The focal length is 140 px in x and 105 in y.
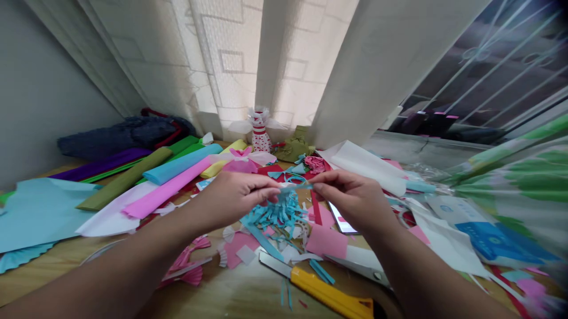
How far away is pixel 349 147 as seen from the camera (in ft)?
1.781

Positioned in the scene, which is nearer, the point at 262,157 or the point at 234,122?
the point at 262,157

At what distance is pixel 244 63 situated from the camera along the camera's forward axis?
40.1 centimetres

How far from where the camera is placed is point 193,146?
52.4 cm

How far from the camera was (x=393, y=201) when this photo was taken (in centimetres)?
42.3

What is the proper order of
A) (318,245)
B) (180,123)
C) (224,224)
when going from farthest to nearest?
(180,123)
(318,245)
(224,224)

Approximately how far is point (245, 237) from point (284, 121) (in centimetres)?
47.6

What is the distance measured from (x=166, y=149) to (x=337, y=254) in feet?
1.965

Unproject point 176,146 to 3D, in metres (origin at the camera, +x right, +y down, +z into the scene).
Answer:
(-0.379, -0.057, 0.513)

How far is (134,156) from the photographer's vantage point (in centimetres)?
44.0

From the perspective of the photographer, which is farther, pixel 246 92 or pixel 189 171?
pixel 246 92

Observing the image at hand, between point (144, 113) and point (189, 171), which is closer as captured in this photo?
point (189, 171)

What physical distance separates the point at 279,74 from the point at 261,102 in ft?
0.359

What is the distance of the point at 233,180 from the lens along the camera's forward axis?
147mm

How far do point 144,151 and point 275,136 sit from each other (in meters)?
0.462

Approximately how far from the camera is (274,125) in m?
0.495

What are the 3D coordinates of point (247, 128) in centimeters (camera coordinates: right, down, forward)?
(-12.1, -14.9, 52.9)

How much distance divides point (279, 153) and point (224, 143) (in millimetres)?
276

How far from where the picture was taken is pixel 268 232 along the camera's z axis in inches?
11.71

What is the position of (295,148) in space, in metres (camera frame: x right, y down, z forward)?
(0.061, -0.047, 0.506)

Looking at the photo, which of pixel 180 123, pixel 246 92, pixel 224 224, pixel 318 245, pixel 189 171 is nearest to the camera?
pixel 224 224

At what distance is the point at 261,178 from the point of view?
16.8 cm

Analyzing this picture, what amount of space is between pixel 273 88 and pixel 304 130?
0.681ft
